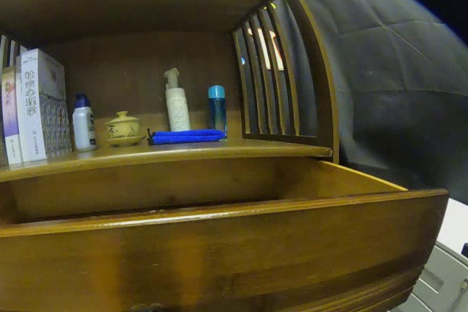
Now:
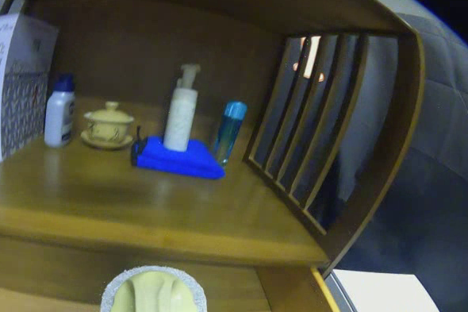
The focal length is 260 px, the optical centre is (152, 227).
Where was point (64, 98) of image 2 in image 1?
[84, 111]
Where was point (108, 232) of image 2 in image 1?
[142, 154]
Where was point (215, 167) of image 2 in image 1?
[216, 132]
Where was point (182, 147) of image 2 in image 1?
[185, 129]
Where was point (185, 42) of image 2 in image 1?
[161, 58]
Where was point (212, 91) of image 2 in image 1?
[196, 91]
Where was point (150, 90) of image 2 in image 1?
[148, 102]
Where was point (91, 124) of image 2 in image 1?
[110, 127]
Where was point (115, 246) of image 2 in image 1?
[150, 159]
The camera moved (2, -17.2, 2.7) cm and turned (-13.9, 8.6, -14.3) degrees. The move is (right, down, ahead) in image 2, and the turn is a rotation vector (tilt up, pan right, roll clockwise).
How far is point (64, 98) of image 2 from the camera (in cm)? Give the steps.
Same point in image 1: (84, 111)
Lens distortion: too large to triangulate
Depth ≈ 32.5 cm
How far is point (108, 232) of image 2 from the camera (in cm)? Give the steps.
Same point in image 1: (142, 154)
Lens distortion: too large to triangulate
Depth ≈ 22.9 cm
